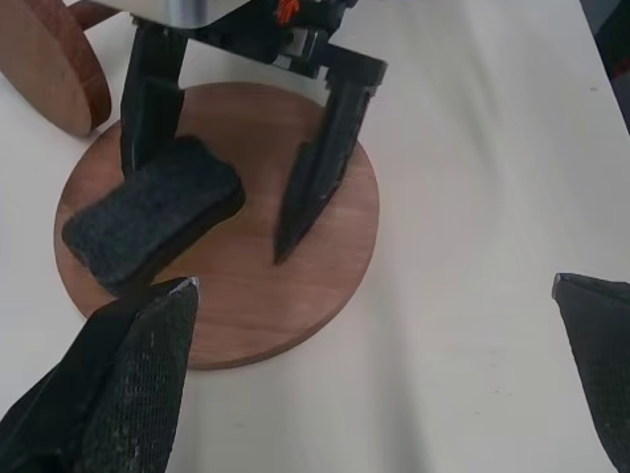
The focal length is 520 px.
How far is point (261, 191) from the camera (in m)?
0.232
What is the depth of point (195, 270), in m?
0.215
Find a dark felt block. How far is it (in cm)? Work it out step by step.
Position in the image: (126, 237)
Endpoints: (88, 268), (220, 161)
Size in the image = sqrt((220 - 88)^2 + (268 - 161)^2) = 170 px
True size: about 6.5 cm
Distance from the camera = focal length * true size / size in the image = 520 * 6.5 / 170 = 19.9 cm
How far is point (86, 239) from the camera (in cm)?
19.6
